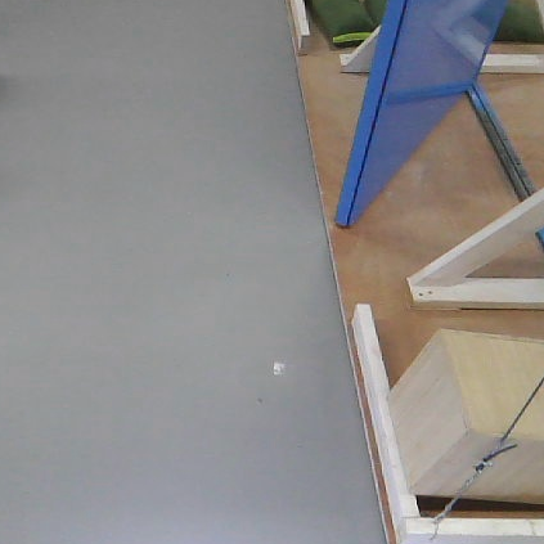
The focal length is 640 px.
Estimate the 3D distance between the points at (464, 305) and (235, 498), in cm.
78.4
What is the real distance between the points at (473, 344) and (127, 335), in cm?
80.8
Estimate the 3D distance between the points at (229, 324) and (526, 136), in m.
1.288
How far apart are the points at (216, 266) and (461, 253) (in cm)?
62.4
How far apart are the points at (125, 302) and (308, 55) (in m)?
1.372
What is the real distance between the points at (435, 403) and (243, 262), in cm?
73.1
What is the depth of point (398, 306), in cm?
164.1
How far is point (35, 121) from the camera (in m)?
2.169
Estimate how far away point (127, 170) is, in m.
2.020
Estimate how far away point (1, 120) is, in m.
2.195
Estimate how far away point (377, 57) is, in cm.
144.6
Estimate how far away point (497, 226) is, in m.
1.502
